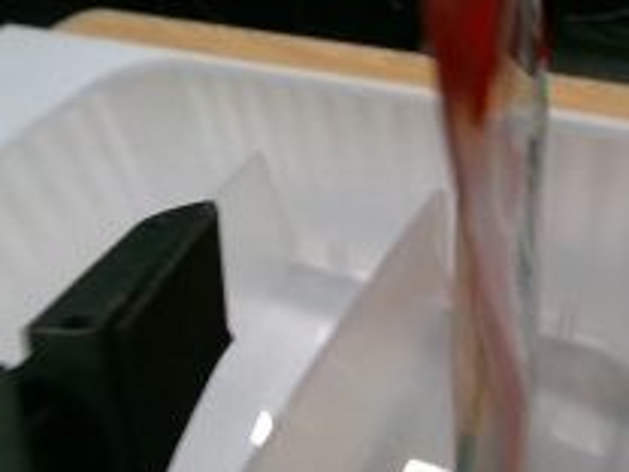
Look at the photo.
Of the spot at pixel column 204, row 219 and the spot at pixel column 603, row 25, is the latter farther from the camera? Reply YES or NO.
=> YES
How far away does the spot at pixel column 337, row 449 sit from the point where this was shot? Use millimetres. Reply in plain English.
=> Close to 201 millimetres.
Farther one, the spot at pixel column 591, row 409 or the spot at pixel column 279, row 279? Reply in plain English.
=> I'd go with the spot at pixel column 279, row 279.
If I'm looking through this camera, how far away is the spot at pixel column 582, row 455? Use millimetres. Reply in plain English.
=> Its depth is about 215 millimetres.
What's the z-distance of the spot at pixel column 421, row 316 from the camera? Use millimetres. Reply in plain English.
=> Close to 240 millimetres.
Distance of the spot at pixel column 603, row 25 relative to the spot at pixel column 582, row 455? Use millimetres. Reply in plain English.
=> I get 1996 millimetres.
